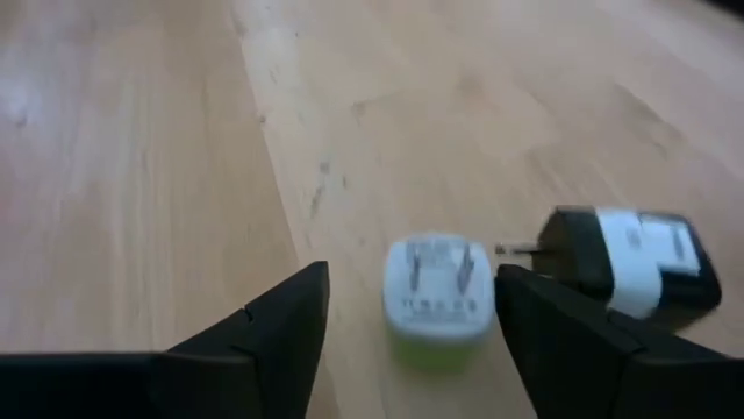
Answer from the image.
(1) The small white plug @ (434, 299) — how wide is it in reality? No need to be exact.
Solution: ~1 inch.
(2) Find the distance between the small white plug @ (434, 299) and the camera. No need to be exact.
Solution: ~4 inches.
